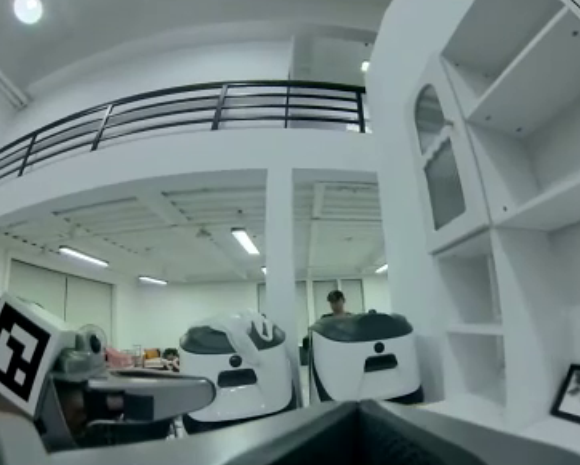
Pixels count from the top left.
the point at (156,299) depth from viewpoint: 580cm
more remote of the point at (282,258) and the point at (479,307): The point at (282,258)
Euclidean the point at (495,390)–the point at (523,117): 87cm
camera depth of the point at (495,390): 48cm
